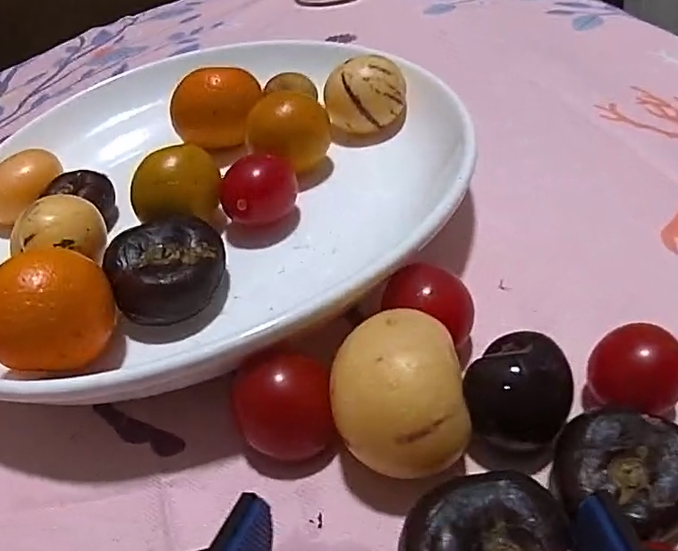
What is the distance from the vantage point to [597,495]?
0.317 ft

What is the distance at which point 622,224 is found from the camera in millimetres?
211

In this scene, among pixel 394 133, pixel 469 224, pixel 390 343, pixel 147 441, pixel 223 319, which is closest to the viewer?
pixel 390 343

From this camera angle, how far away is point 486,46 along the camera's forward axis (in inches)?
14.98

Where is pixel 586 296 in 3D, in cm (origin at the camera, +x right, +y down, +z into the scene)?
(8.8, 0.6, 18.2)

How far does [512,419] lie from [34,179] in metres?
0.238

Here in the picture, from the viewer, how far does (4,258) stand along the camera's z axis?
0.760 feet

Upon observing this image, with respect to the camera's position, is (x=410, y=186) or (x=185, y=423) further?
(x=410, y=186)

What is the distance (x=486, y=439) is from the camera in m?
0.134

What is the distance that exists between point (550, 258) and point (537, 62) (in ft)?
0.714

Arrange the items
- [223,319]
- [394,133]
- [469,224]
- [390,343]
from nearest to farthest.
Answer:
[390,343] → [223,319] → [469,224] → [394,133]

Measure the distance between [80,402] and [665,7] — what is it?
1.853 meters

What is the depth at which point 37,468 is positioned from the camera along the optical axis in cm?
15.6

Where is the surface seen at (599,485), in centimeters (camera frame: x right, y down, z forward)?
(6.1, 4.9, 11.2)

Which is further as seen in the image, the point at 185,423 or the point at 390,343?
the point at 185,423

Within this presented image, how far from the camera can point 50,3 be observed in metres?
1.067

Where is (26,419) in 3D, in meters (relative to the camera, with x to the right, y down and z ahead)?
(-0.115, 0.046, 0.171)

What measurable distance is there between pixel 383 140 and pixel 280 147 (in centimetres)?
5.7

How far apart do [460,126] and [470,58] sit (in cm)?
18.1

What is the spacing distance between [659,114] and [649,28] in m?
0.180

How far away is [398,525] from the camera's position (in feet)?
0.426

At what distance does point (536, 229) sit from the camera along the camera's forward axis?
0.213 metres

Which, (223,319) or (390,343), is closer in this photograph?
(390,343)
